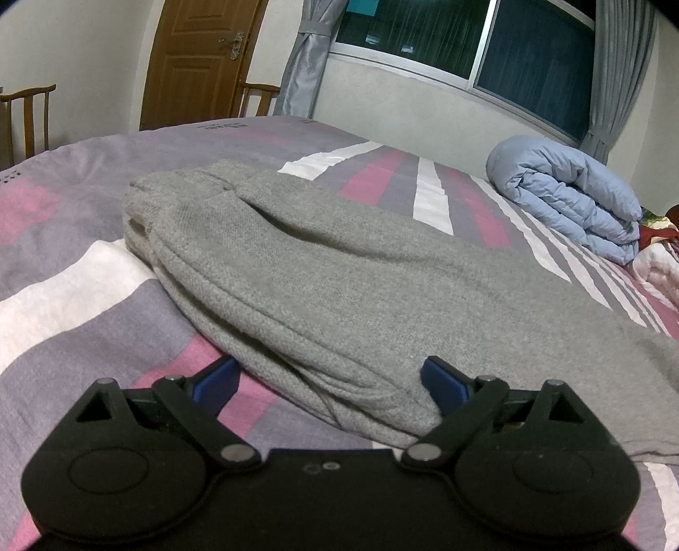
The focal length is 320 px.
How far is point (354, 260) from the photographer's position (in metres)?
0.211

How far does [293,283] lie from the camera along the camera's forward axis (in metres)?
0.167

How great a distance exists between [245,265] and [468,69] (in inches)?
70.36

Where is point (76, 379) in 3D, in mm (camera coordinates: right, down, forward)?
(-105, 37, 94)

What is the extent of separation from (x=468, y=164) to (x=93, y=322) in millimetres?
1737

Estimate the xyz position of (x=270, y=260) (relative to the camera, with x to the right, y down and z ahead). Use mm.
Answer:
(-35, -17, 178)

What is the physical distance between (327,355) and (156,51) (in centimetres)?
229.6

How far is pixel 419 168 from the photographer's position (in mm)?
756

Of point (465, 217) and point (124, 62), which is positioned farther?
point (124, 62)

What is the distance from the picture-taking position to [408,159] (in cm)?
89.3

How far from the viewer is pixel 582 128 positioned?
4.062ft

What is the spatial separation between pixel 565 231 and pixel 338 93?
4.265ft

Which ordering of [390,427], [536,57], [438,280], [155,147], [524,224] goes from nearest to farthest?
[390,427] < [438,280] < [155,147] < [524,224] < [536,57]

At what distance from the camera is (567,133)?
1283 mm

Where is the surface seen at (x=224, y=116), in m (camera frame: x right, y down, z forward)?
(-0.618, -0.998, 1.549)

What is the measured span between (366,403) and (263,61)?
6.058 ft

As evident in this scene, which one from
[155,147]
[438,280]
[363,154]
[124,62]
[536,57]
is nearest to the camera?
[438,280]

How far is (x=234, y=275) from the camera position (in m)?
0.143

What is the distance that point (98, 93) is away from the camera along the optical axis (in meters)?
1.236

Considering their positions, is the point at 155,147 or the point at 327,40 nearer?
the point at 155,147

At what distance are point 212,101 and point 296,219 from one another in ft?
5.906

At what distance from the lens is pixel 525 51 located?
1.124 meters

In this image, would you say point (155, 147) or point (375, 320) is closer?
point (375, 320)
